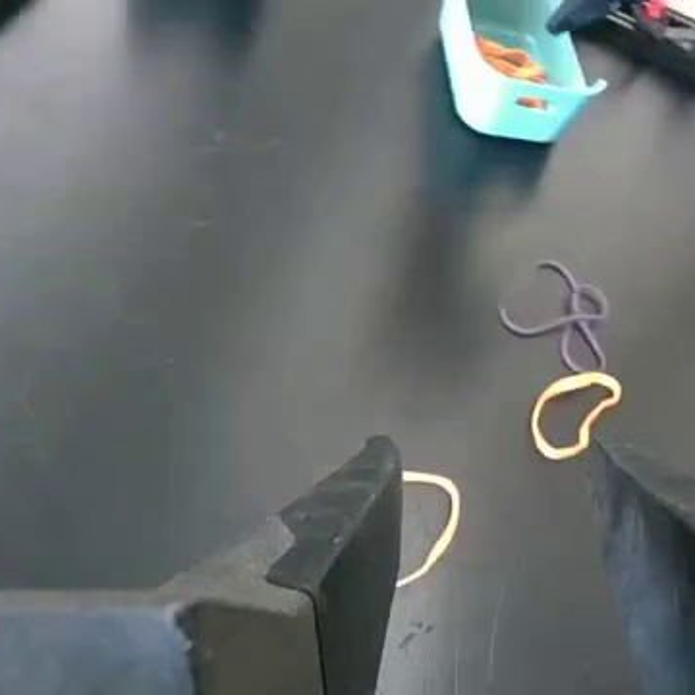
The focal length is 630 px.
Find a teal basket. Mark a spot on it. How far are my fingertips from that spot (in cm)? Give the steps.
Where the fingertips would meet: at (499, 463), depth ≈ 11.0 cm
Teal basket: at (477, 107), depth ≈ 43.1 cm
Ahead = object depth - fingertip depth = 43.1 - 11.0 = 32.1 cm
Right of the fingertips ≈ 1.5 cm
Down from the fingertips ≈ -18.9 cm
Total distance = sqrt(ahead^2 + right^2 + down^2) = sqrt(32.1^2 + 1.5^2 + (-18.9)^2) = 37.3 cm
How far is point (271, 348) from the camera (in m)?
0.332
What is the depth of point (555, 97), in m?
0.421
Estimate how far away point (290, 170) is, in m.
0.391
